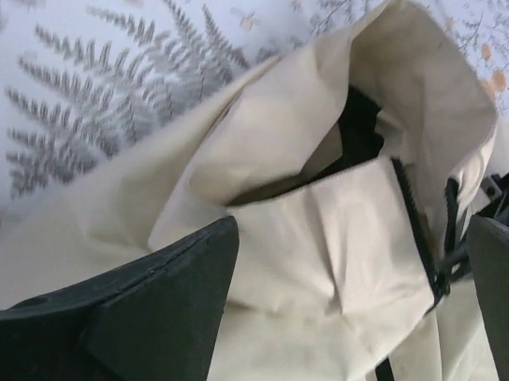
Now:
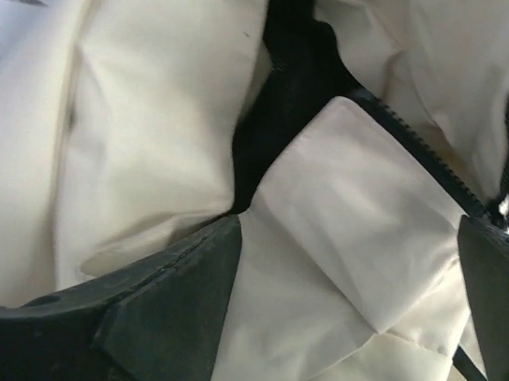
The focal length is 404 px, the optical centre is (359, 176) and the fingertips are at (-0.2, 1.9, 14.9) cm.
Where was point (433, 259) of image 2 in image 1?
[393, 285]
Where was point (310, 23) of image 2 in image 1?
[371, 132]
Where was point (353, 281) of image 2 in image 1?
[345, 273]
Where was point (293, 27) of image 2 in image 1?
[361, 131]
